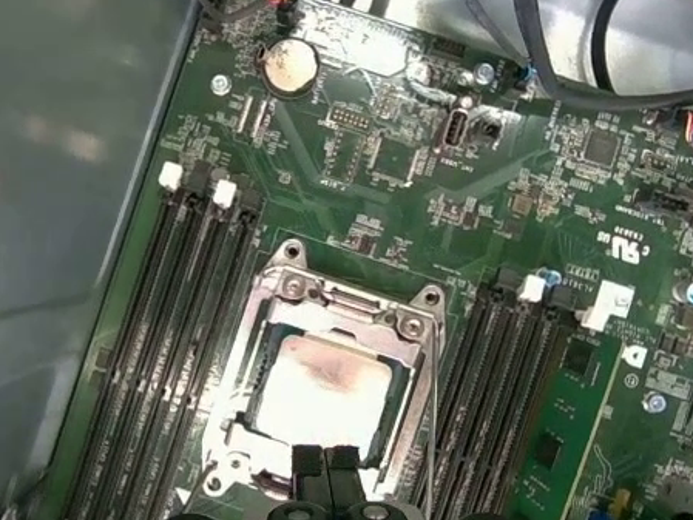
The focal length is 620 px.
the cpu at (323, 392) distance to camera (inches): 8.9
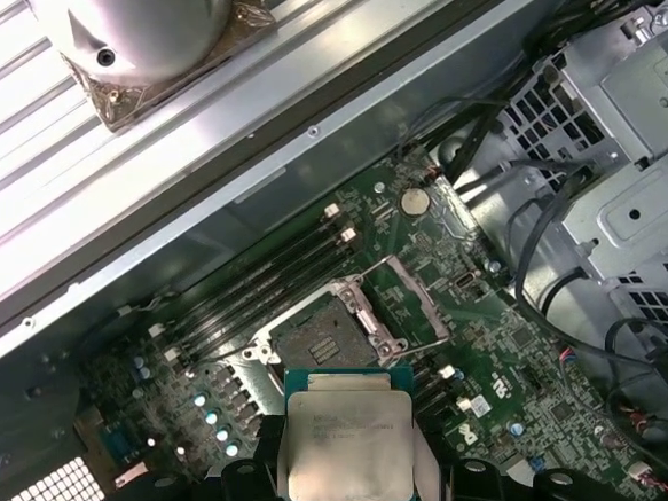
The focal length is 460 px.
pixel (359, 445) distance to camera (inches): 6.0
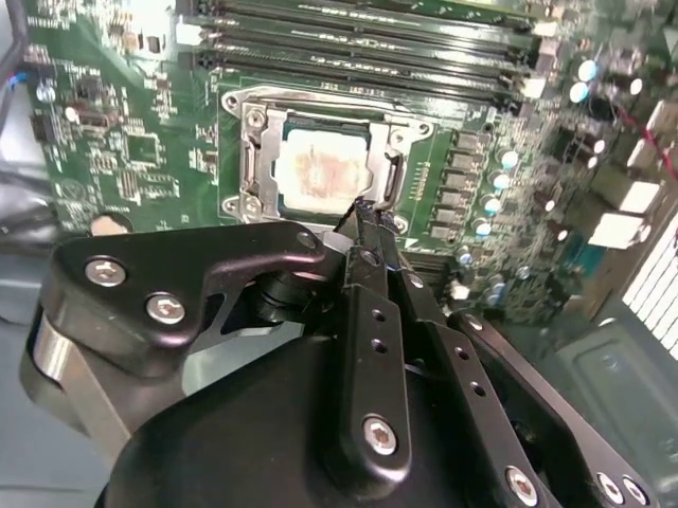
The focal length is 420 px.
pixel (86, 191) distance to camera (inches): 8.8
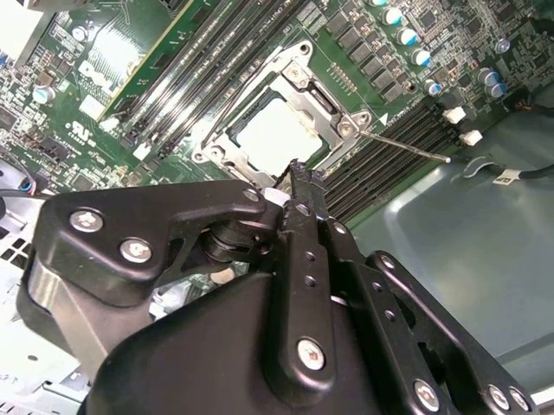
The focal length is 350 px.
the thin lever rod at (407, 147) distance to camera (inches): 8.7
